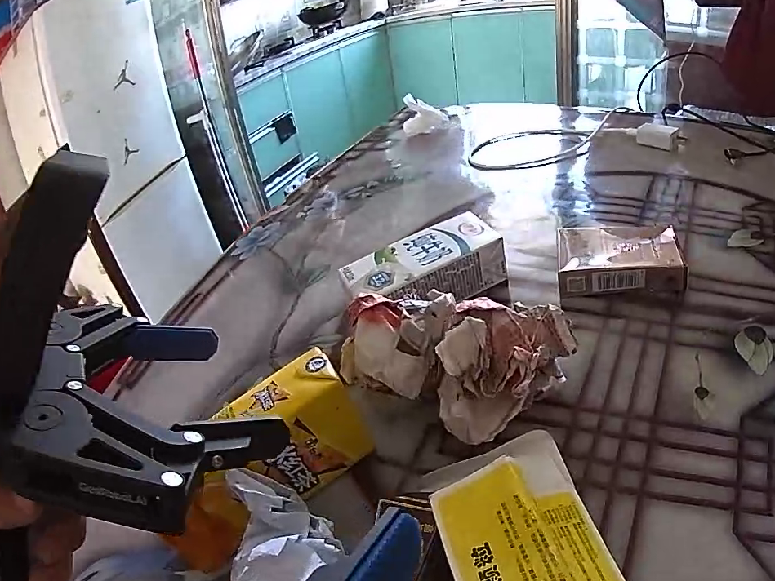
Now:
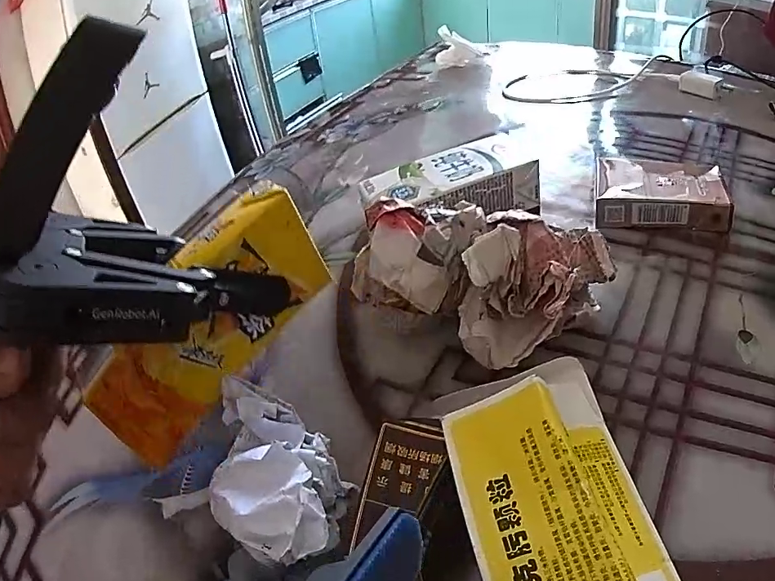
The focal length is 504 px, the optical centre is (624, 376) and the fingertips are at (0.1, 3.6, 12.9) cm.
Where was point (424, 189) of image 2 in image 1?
[399, 275]
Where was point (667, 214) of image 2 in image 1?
[625, 280]
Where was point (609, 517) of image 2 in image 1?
[579, 571]
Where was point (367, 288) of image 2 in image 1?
[355, 373]
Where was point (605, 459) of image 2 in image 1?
[575, 520]
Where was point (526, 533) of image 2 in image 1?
out of view
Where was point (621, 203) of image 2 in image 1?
[581, 274]
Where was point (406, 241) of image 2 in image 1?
[385, 336]
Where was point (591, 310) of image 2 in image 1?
[557, 382]
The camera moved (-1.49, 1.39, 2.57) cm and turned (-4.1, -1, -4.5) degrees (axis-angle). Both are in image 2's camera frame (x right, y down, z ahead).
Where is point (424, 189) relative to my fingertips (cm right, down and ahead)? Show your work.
Same point in image 1: (399, 275)
Lens distortion: too large to triangulate
Depth ≈ 27.0 cm
Right of the camera ≈ -12.0 cm
Down from the camera ≈ -11.2 cm
Offset = (right, down, depth) − fingertips = (-12.0, -11.2, 27.0) − (0.1, 3.6, 12.9) = (-12.1, -14.8, 14.1) cm
Between the fingers? no
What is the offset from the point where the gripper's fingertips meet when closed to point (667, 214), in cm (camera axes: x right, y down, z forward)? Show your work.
Same point in image 1: (625, 280)
Lens distortion: too large to triangulate
Depth ≈ 31.0 cm
Right of the camera ≈ 2.7 cm
Down from the camera ≈ -10.4 cm
Offset = (right, down, depth) − fingertips = (2.7, -10.4, 31.0) − (0.1, 3.6, 12.9) = (2.6, -14.0, 18.1) cm
Between the fingers? no
